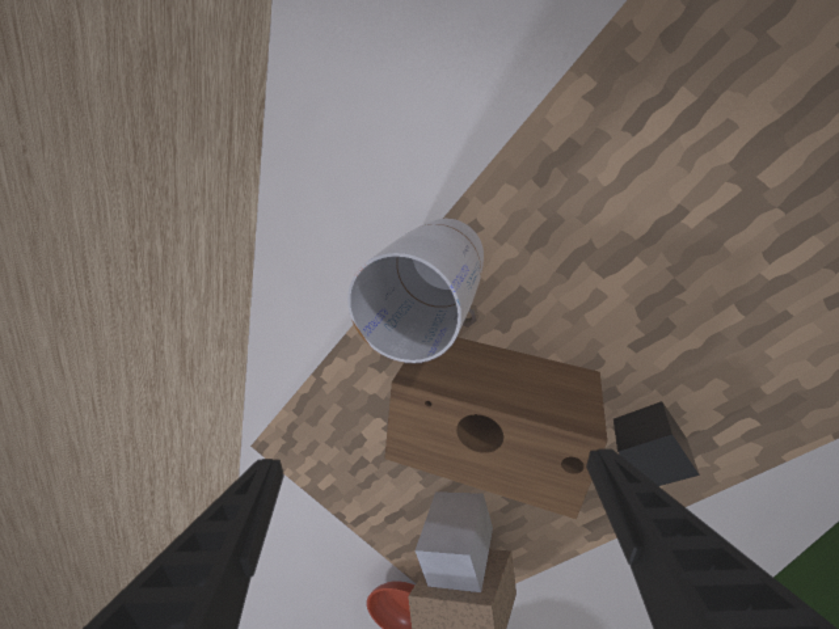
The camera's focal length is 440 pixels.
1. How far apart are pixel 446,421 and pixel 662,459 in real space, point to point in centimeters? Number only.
15.4
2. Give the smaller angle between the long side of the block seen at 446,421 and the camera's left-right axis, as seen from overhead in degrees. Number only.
6
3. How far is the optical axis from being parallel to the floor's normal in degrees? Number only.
31
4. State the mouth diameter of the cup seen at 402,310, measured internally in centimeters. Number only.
6.2
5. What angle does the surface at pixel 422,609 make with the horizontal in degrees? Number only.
24
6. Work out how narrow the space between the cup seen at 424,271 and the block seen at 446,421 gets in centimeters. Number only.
3.5
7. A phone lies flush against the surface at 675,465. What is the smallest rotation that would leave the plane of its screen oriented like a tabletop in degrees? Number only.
0
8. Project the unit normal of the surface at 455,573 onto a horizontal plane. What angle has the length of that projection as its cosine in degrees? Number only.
90
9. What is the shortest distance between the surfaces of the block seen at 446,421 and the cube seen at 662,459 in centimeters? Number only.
2.1
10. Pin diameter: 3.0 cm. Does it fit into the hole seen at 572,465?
no
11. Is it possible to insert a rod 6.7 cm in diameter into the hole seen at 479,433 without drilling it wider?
no
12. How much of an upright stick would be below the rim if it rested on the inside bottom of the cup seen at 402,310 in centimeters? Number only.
9.8
